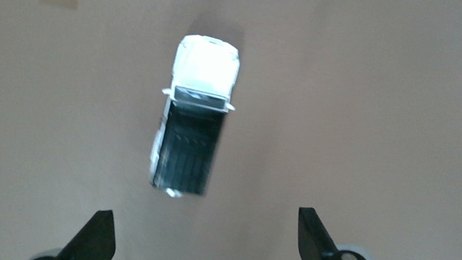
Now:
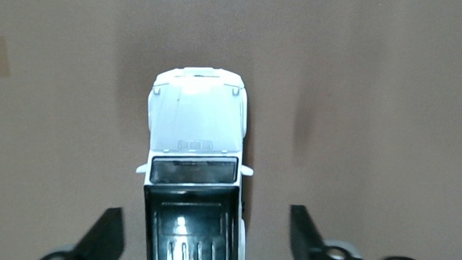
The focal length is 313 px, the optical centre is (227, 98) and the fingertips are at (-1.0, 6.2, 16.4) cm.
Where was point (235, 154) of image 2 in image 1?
[225, 96]
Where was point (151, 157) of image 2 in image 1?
[174, 85]
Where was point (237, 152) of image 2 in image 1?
[227, 95]
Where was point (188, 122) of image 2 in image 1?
[201, 69]
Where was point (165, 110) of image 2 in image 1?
[189, 58]
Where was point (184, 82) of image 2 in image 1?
[203, 44]
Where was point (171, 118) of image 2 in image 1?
[191, 64]
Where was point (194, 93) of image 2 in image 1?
[207, 53]
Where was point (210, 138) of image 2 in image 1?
[212, 83]
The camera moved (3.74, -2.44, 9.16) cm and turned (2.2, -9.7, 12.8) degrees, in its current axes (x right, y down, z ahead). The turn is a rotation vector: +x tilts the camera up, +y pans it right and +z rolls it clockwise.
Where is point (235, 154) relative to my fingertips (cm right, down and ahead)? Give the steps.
Same point in image 1: (225, 96)
Lens distortion: small
With the camera's turn undone = (225, 96) rotated by (-2.2, 9.7, -12.8) degrees = (279, 103)
Disparity in y = 103 - 154 = -51 px
Pixels from centre = 103 - 98 = 5 px
Depth = (focal length * move down - pixels from centre * move ahead) / disparity = (313 * (-2.44) - 5 * 9.16) / (-51) = (-763.72 - 45.8) / (-51) = -809.52 / (-51) = 15.9 cm
Right of the camera = (x - centre x) * depth / focal length = (235 - 227) * 15.9 / 313 = 0.4 cm
Down from the camera = (y - centre y) * depth / focal length = (154 - 98) * 15.9 / 313 = 2.8 cm
Offset = (right, down, depth) - fingertips = (0.4, 2.8, 15.9) - (-1.0, 6.2, 16.4) = (1.4, -3.4, -0.5) cm
Between the fingers? no
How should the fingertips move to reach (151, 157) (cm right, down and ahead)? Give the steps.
Same point in image 1: (174, 85)
Lens distortion: small
With the camera's turn undone = (174, 85) rotated by (-2.2, 9.7, -12.8) degrees = (227, 103)
Disparity in x = 227 - 151 = 76 px
Pixels from centre = 227 - 227 = 0 px
Depth = (focal length * move right - pixels from centre * move ahead) / disparity = (313 * 3.74 - 0 * 9.16) / 76 = (1170.62 - 0) / 76 = 1170.62 / 76 = 15.4 cm
Right of the camera = (x - centre x) * depth / focal length = (151 - 227) * 15.4 / 313 = -3.7 cm
Down from the camera = (y - centre y) * depth / focal length = (157 - 98) * 15.4 / 313 = 2.9 cm
Offset = (right, down, depth) - fingertips = (-3.7, 2.9, 15.4) - (-1.0, 6.2, 16.4) = (-2.7, -3.3, -1.0) cm
Between the fingers? no
